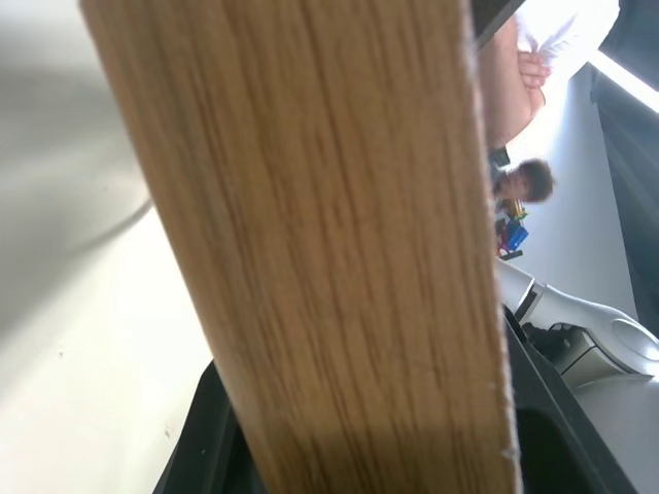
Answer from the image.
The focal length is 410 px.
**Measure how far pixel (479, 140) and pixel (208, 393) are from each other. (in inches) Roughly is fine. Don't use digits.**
Two inches

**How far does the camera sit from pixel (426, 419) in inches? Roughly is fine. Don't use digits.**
Two inches

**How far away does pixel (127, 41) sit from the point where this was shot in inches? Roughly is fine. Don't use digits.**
Two inches

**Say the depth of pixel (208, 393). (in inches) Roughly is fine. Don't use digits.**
Three inches

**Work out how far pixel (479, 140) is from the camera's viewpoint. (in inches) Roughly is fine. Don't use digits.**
Two inches

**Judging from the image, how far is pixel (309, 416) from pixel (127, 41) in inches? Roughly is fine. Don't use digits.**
Two inches

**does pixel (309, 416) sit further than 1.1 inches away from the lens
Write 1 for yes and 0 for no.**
1

